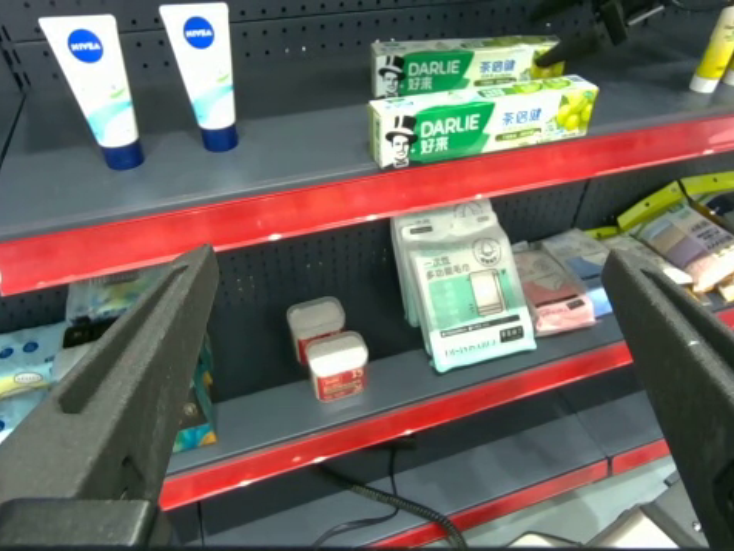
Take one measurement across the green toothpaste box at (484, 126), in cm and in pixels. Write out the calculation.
Real span ≈ 5.7 cm
Opposite edges: (480, 88), (488, 151)
Span in the image = √((488 - 480)² + (151 - 88)²) = 64 px
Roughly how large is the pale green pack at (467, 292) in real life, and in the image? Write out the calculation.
Real span ≈ 22.4 cm
Opposite edges: (450, 225), (485, 359)
Span in the image = √((485 - 450)² + (359 - 225)²) = 138 px
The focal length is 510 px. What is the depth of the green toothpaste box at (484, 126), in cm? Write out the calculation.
Distance from the camera = focal length × real span / span in the image = 510 × 5.7 / 64 = 45.4 cm
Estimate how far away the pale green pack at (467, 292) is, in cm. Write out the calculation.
Distance from the camera = focal length × real span / span in the image = 510 × 22.4 / 138 = 82.8 cm
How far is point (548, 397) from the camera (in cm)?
123.0
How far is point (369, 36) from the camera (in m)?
0.672
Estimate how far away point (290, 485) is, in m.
1.065
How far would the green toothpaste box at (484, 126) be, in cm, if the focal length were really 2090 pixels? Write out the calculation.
Distance from the camera = focal length × real span / span in the image = 2090 × 5.7 / 64 = 186.1 cm
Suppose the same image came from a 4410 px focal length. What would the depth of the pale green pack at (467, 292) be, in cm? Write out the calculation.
Distance from the camera = focal length × real span / span in the image = 4410 × 22.4 / 138 = 715.8 cm
